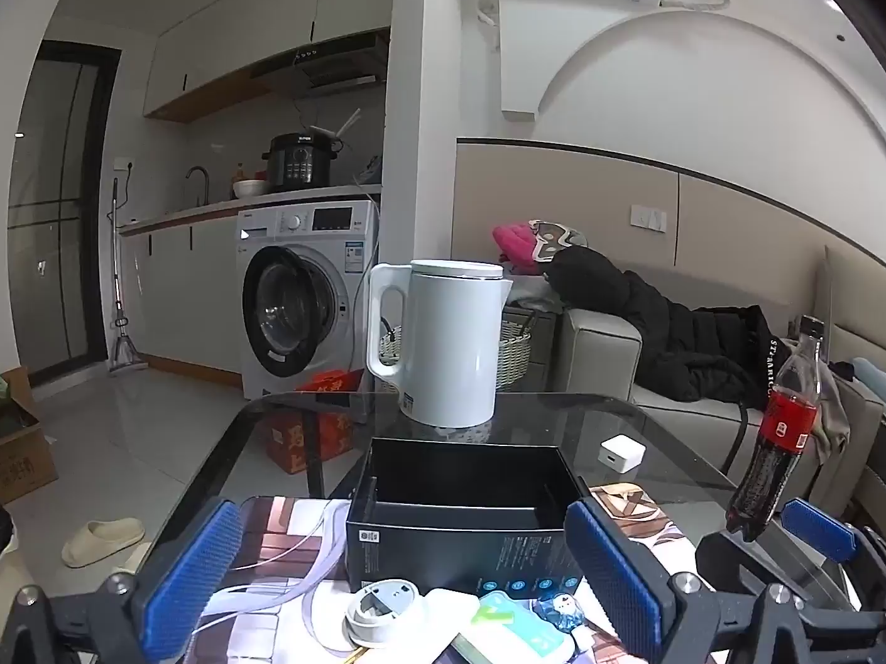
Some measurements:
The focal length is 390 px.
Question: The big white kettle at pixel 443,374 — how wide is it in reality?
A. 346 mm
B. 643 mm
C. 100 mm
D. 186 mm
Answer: D

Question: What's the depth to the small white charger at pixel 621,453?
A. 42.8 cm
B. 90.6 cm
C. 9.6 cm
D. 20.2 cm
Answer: A

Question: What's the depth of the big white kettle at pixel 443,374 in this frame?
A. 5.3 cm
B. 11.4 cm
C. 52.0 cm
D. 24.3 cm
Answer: C

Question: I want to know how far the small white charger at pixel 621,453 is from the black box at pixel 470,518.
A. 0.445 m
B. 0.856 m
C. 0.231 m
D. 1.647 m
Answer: C

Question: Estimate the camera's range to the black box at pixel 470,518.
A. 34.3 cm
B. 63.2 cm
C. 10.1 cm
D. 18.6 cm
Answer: A

